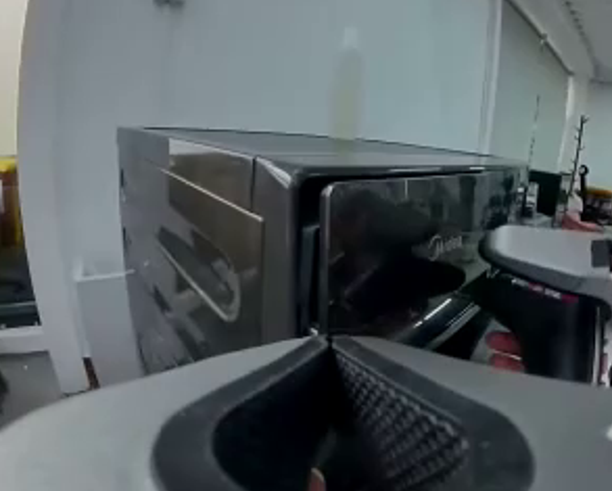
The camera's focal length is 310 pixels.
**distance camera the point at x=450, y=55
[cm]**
139.5 centimetres or so.

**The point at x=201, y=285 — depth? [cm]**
Roughly 22.8 centimetres from the viewpoint.

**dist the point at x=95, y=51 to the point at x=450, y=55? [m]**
Just about 1.629 metres.

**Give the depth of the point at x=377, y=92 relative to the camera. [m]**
Somewhere near 1.196 metres.

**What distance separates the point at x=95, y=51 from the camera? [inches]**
It's roughly 25.2 inches from the lens.

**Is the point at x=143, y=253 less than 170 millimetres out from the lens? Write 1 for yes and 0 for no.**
0

